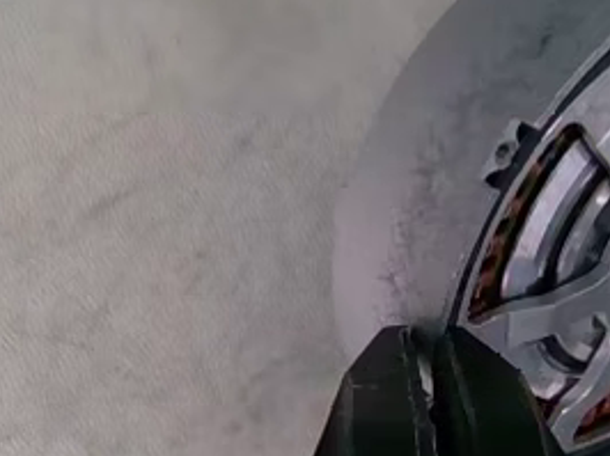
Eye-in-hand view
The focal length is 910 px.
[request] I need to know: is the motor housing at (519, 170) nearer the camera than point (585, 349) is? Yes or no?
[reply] yes
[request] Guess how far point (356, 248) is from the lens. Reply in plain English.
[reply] Point (356, 248) sits about 4.3 inches away.
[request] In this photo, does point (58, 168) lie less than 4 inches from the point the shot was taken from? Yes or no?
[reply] no
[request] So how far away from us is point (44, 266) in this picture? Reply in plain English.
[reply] 6.0 inches or so.
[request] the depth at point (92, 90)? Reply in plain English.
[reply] Depth: 6.1 inches.
